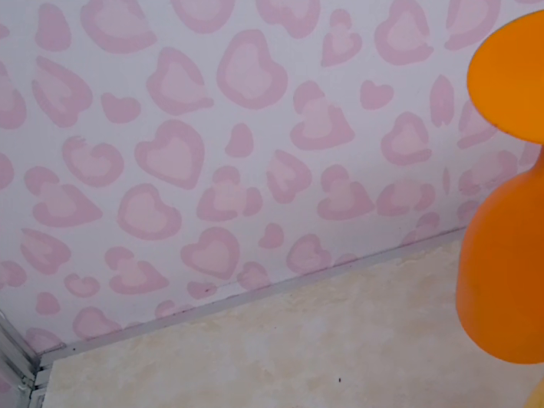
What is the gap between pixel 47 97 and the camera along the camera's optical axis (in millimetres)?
559

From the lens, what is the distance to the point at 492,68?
0.699 feet

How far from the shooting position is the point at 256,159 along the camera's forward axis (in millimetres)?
606

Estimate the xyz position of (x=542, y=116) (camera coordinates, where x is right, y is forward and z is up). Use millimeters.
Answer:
(100, 189, 30)

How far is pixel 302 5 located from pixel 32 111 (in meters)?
0.284

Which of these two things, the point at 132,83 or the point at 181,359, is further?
the point at 181,359

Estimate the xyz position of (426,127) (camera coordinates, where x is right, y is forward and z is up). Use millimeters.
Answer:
(180, 603, 79)

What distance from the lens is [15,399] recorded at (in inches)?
27.51

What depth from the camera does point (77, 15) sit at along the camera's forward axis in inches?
20.73

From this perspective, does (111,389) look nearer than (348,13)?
No

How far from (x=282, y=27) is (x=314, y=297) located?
0.284 metres

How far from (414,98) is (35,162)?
41.2 centimetres

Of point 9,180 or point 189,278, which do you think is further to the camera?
point 189,278

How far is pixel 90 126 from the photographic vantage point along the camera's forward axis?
1.887 feet

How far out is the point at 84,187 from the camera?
0.607 metres

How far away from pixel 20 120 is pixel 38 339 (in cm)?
29.2

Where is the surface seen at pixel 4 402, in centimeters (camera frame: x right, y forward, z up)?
(-34.7, 67.9, -24.5)

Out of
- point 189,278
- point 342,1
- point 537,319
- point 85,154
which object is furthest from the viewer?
point 189,278

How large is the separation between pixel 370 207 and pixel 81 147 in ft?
1.094

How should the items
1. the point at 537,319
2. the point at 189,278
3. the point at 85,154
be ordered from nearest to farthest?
the point at 537,319 < the point at 85,154 < the point at 189,278

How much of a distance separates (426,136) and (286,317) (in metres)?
0.260

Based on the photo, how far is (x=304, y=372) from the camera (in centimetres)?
54.5

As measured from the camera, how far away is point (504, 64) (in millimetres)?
213
